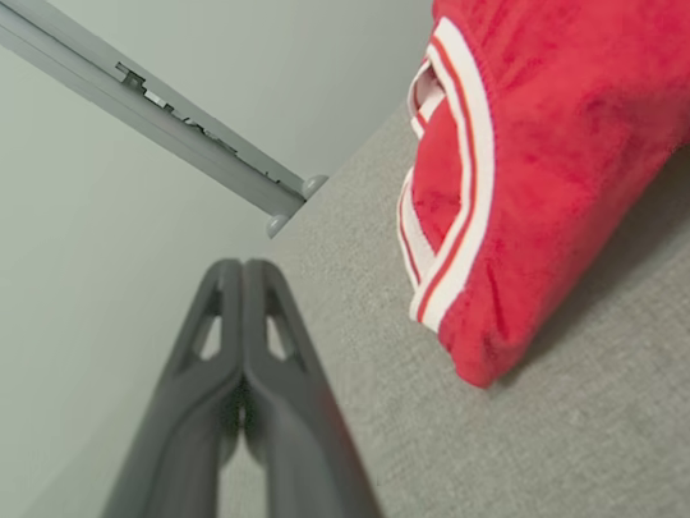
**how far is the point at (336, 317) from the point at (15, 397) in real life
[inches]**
32.8 inches

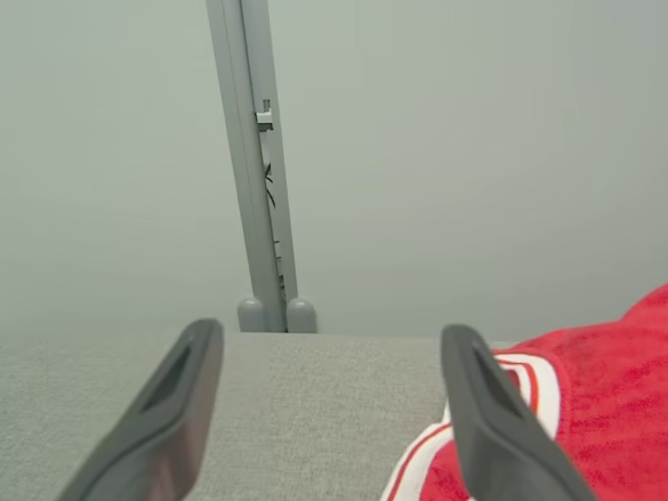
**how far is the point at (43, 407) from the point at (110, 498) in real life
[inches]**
13.9 inches

